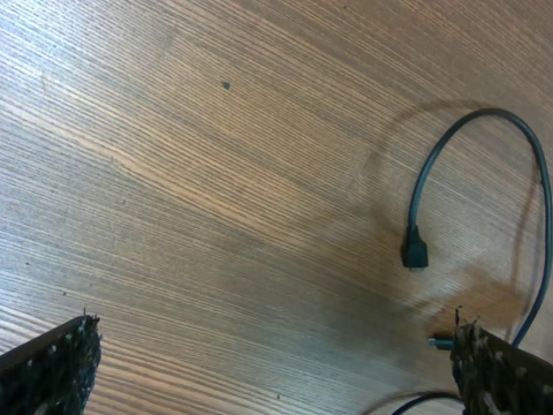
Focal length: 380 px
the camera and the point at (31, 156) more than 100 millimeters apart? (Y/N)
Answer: Y
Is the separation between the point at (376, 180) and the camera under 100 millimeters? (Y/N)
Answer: N
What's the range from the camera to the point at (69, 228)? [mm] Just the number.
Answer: 256
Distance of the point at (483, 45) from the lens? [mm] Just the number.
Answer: 290
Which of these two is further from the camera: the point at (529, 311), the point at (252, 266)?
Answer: point at (529, 311)
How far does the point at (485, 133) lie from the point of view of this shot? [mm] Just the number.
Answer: 309
